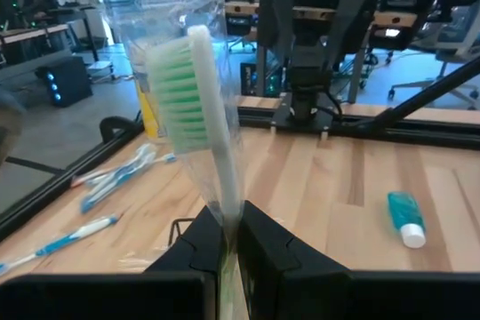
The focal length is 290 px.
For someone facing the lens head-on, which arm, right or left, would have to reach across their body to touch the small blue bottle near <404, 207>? right
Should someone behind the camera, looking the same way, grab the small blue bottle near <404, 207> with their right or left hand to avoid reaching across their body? right
